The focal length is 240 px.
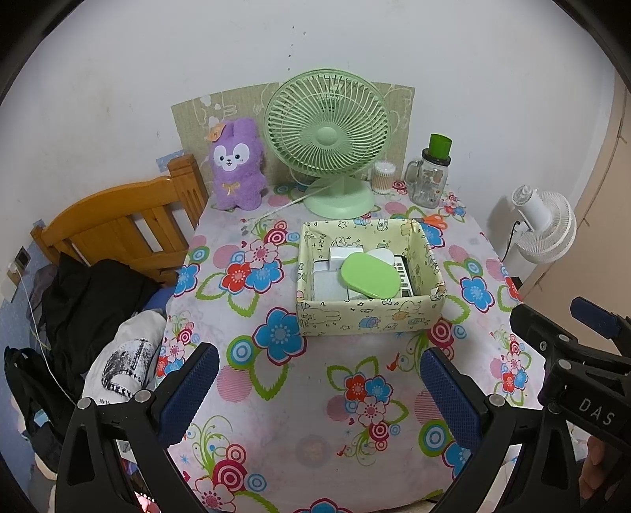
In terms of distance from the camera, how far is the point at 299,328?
1.210 ft

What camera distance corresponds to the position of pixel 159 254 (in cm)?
73.6

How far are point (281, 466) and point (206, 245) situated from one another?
1.469ft

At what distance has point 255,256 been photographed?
0.47m

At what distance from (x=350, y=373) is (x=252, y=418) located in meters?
0.15

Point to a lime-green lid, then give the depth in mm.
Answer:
[368, 274], 350 mm

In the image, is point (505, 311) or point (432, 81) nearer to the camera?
point (505, 311)

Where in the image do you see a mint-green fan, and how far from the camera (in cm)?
[327,133], 33.3 cm

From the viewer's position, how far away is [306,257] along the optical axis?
347mm

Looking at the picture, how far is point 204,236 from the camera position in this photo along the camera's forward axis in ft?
1.67

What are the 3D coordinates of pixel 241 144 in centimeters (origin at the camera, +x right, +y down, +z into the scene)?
(-17.1, -29.5, 46.8)

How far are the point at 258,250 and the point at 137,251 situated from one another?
1.968 ft

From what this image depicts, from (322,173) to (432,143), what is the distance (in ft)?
0.87

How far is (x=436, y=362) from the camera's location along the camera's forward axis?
92 mm

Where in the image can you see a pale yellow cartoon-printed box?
(370, 315)

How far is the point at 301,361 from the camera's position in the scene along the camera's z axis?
337 millimetres

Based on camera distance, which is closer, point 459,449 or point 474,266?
point 459,449

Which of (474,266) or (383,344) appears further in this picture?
(474,266)

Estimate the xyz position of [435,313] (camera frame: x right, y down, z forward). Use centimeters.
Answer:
(16.2, 5.2, 30.4)

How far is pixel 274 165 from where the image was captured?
1.918ft
